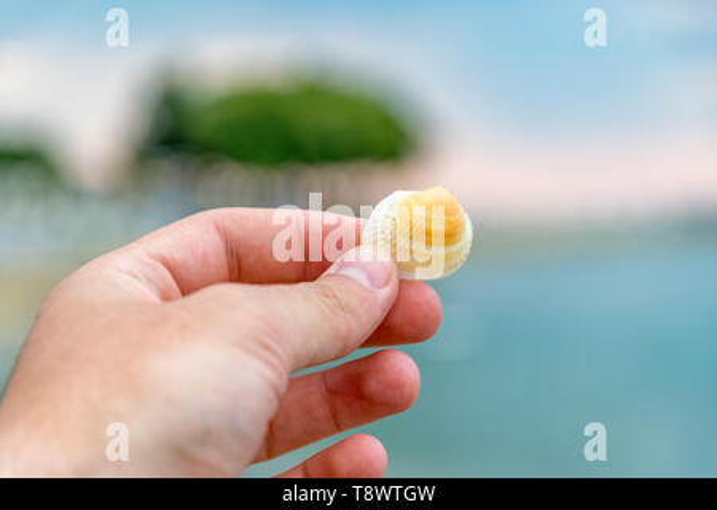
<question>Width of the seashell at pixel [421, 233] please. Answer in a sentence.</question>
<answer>The true width of the seashell at pixel [421, 233] is 2.7 centimetres.</answer>
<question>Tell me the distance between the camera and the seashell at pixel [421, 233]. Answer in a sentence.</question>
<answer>From where the picture was taken, the seashell at pixel [421, 233] is about 24.2 centimetres away.</answer>
